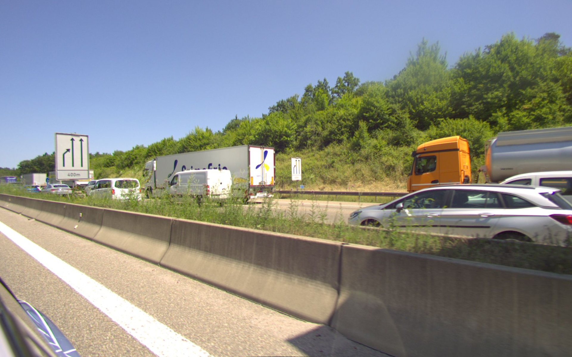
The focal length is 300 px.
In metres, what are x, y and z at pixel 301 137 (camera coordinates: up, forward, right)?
(5.25, 40.39, 2.74)

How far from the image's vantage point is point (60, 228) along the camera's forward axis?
31.3 ft

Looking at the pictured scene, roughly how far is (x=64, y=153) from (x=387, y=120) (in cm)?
2951

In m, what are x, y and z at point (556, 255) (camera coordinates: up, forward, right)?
(-0.65, 2.54, 2.34)

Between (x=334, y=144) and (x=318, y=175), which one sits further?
(x=334, y=144)

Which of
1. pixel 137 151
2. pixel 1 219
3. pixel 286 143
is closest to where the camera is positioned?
pixel 1 219

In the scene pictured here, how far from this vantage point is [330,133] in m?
36.8

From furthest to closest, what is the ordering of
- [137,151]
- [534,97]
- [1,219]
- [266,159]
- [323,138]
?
[137,151] → [323,138] → [534,97] → [266,159] → [1,219]

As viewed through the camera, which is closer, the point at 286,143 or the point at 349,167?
the point at 349,167

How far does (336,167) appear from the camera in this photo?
100ft

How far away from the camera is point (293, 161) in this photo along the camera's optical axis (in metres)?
26.4

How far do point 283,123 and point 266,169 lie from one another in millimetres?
23586

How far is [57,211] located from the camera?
1063cm

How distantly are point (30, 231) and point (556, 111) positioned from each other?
3395 centimetres

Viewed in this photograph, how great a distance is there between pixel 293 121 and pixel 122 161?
44.5m

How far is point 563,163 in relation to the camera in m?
10.4

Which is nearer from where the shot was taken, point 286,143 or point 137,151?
point 286,143

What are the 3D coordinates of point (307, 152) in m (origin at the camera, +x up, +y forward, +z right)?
(3.16, 38.98, 3.43)

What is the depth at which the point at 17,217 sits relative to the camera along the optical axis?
1400 cm

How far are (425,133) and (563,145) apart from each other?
21075 millimetres

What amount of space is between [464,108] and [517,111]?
4769mm

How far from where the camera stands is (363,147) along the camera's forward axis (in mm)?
31324

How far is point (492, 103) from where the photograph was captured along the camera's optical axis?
27.6 meters
